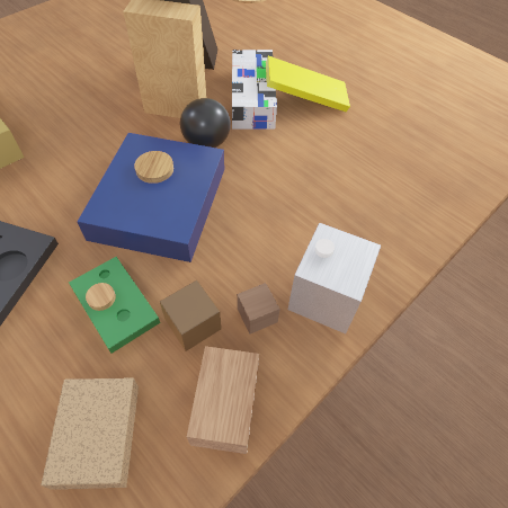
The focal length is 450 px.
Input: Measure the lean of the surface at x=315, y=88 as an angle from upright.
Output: 71 deg
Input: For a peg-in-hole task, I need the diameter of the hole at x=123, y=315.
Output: 0.5 inches
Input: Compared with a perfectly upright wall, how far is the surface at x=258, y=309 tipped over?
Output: 89 deg
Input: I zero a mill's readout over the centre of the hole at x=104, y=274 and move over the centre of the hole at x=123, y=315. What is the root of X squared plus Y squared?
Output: 2.2 inches
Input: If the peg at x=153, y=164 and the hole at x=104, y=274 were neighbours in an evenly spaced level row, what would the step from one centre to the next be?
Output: 5.5 inches
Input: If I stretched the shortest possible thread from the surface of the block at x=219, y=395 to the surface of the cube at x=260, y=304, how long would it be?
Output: 1.3 inches
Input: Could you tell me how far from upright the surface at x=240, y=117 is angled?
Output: 0 deg
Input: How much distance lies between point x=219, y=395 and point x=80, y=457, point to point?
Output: 4.8 inches
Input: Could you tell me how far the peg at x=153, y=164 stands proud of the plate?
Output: 0.3 inches
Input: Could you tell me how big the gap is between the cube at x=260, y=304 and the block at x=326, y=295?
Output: 0.6 inches
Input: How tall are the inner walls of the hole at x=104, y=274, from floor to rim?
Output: 0.2 inches
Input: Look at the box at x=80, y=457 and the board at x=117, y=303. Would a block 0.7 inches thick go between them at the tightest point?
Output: yes
